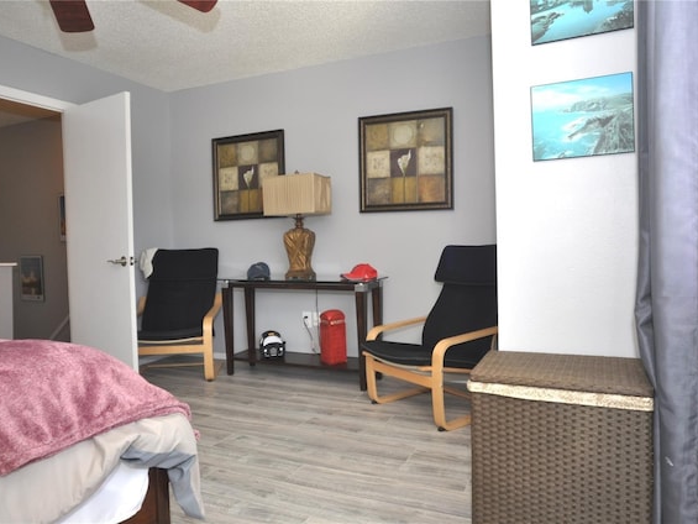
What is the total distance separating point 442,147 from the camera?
3654 mm

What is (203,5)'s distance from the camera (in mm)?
1888

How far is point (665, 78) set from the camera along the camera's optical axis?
121 centimetres

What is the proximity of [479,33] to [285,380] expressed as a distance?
2859 mm

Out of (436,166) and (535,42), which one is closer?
(535,42)

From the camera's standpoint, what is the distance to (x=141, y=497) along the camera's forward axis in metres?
1.51

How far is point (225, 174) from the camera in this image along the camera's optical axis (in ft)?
14.8

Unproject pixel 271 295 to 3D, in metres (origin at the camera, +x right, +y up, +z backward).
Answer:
(-0.66, -0.29, -4.34)

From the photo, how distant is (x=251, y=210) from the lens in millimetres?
4385

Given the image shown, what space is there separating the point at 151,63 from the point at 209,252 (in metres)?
1.57

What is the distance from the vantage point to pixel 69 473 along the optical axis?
1294 millimetres

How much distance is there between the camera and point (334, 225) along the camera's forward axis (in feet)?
13.3

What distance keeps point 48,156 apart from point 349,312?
374cm

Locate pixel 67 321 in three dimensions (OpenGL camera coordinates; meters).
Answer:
(-2.78, -0.59, -5.10)

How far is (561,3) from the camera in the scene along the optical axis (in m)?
1.68

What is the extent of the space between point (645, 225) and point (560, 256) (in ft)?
1.04

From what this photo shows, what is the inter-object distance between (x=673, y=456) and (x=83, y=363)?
5.27ft

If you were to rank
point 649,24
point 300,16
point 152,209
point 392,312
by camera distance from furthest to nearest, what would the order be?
point 152,209, point 392,312, point 300,16, point 649,24

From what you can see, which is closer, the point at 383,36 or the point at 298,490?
the point at 298,490

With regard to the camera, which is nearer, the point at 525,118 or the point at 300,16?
the point at 525,118

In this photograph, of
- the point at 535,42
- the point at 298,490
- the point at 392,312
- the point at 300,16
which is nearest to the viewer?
the point at 535,42

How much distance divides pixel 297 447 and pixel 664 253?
190 centimetres

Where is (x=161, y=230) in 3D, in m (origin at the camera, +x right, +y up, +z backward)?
(-1.72, 0.29, -4.70)
